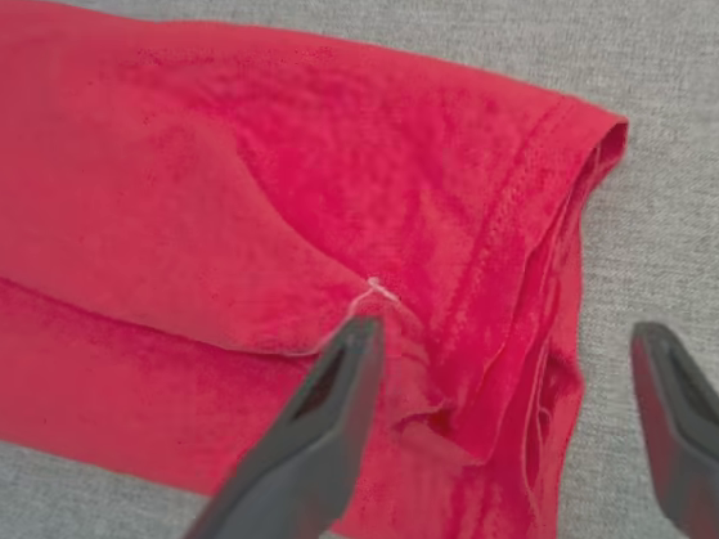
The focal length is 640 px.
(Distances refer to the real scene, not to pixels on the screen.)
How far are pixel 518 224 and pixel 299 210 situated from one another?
0.204 ft

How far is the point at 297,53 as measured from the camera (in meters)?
0.19

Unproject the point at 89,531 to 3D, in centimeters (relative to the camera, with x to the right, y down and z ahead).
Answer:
(-7.8, 7.7, 19.9)

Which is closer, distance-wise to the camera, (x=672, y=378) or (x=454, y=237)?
(x=672, y=378)

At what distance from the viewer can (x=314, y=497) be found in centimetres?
8.1

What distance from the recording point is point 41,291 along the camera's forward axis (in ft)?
0.68

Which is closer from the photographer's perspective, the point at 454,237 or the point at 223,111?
the point at 454,237

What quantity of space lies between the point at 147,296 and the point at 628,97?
0.15 m

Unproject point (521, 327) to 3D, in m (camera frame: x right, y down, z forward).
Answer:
(0.039, 0.014, 0.150)

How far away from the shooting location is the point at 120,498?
0.646 ft

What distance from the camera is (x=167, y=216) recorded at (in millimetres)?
190

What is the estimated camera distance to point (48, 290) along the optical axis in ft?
0.67

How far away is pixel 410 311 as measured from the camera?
0.528 ft

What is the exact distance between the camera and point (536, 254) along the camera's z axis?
0.496 feet

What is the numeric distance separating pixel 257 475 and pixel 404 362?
0.08 meters

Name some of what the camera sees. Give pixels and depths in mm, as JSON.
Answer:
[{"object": "jersey", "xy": [109, 140], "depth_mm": 201}]

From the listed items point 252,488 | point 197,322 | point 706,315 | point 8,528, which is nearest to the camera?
point 252,488
